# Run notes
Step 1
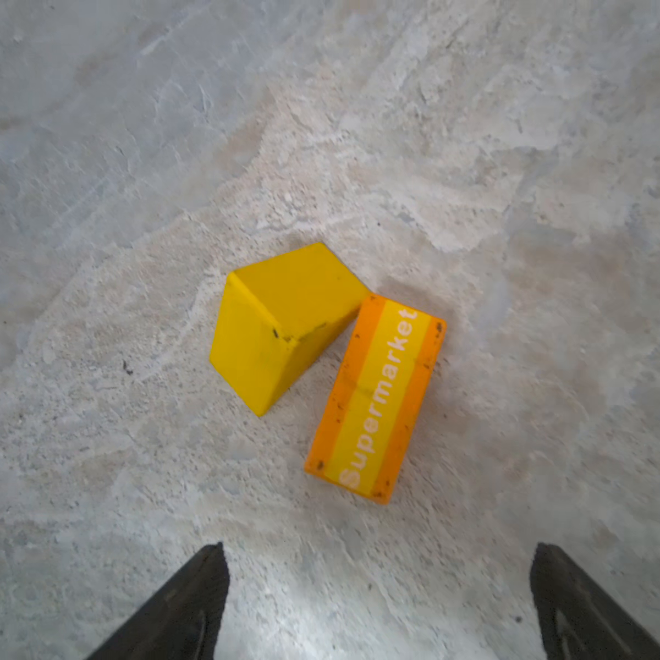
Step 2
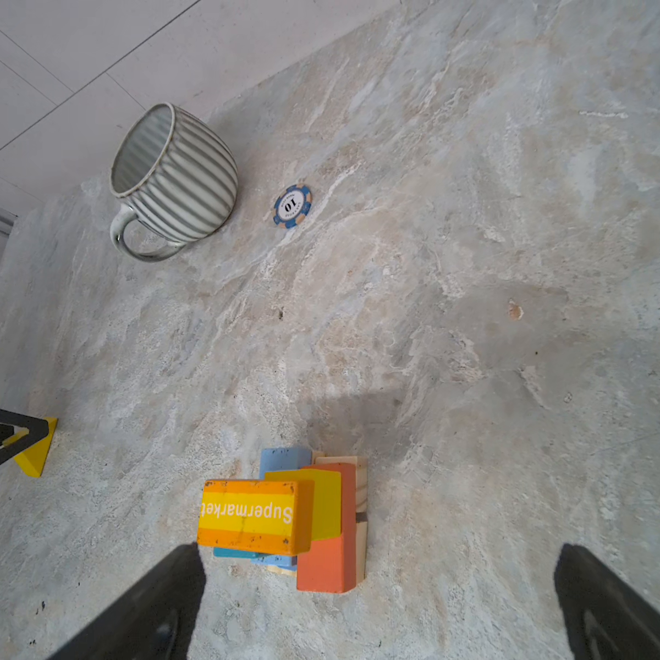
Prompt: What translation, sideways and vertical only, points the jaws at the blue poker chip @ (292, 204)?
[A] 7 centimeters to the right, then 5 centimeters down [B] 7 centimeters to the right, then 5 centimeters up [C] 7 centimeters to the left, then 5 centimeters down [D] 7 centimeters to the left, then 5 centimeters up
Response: [D] 7 centimeters to the left, then 5 centimeters up

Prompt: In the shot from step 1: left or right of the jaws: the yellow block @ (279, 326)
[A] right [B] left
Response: [B] left

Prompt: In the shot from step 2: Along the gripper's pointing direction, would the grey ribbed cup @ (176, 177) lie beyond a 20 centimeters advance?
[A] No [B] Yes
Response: [B] Yes

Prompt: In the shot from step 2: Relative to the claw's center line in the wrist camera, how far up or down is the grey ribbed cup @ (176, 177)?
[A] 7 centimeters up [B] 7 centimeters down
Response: [A] 7 centimeters up

